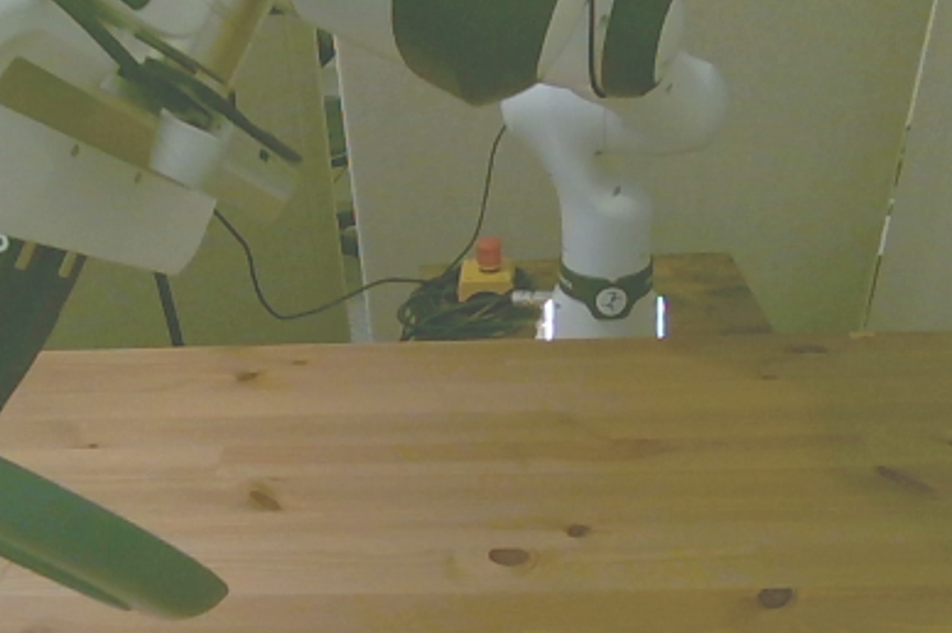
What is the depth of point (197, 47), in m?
0.321
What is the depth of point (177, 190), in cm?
40.0
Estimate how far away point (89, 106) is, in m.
0.324
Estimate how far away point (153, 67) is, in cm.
32.6
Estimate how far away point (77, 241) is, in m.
0.364
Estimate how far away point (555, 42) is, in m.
0.390
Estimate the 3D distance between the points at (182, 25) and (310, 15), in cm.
11.8
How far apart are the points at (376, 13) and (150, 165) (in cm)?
11.0
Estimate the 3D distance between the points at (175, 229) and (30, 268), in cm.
8.1
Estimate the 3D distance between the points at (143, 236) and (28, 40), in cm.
11.6
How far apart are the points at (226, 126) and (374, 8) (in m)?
0.081
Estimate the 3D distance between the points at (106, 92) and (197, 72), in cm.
3.4
